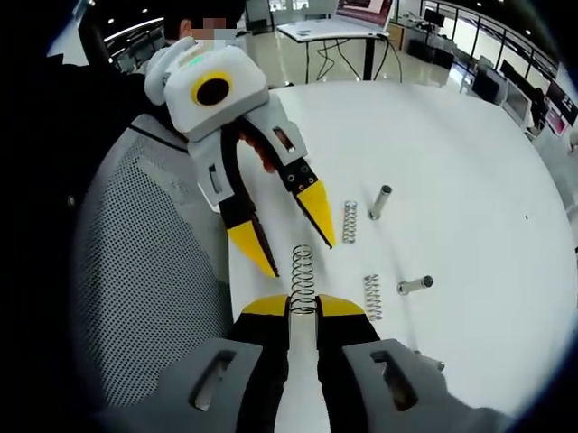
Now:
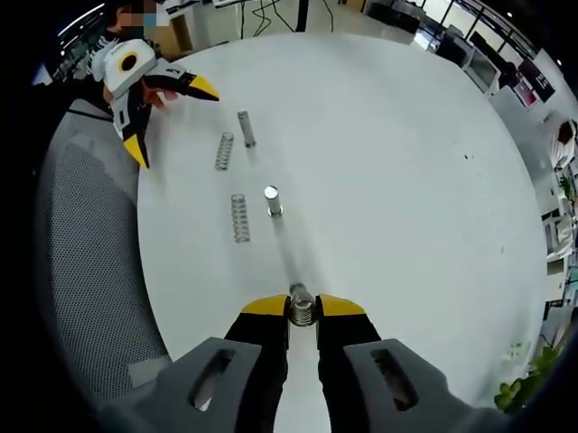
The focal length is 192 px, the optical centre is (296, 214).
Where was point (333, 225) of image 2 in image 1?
[444, 301]
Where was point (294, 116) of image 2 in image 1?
[407, 188]
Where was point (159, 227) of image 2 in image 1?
hidden
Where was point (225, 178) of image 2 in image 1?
[351, 253]
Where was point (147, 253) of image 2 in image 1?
hidden
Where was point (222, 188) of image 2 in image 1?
[349, 265]
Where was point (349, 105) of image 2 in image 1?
[447, 176]
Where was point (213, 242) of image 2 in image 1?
hidden
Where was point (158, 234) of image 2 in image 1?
hidden
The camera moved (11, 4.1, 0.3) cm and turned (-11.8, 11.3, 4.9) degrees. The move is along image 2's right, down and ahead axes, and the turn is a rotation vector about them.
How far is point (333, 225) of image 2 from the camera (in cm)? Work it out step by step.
Same point in image 1: (444, 301)
Lens distortion: too large to triangulate
Depth ~ 21.2 cm
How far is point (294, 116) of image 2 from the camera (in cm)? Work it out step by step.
Same point in image 1: (407, 188)
Lens distortion: too large to triangulate
Depth ~ 25.5 cm
